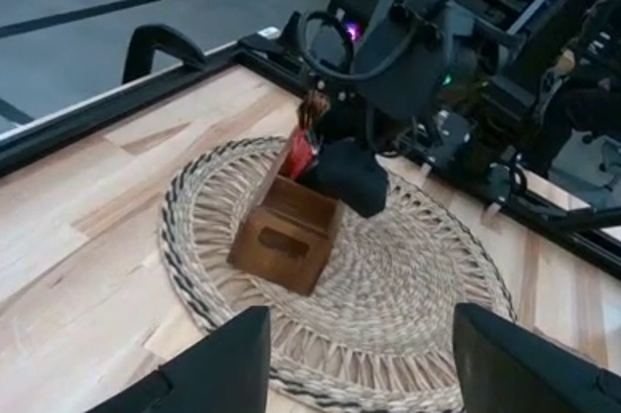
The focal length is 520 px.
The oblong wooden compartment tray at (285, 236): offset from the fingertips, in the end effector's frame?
Left by 3.9 cm, then down by 8.9 cm, then forward by 31.0 cm.
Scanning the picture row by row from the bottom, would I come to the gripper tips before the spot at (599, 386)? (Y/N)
N.
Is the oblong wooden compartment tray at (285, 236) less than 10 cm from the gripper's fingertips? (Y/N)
N.
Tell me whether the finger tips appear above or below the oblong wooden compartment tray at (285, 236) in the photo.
Below.
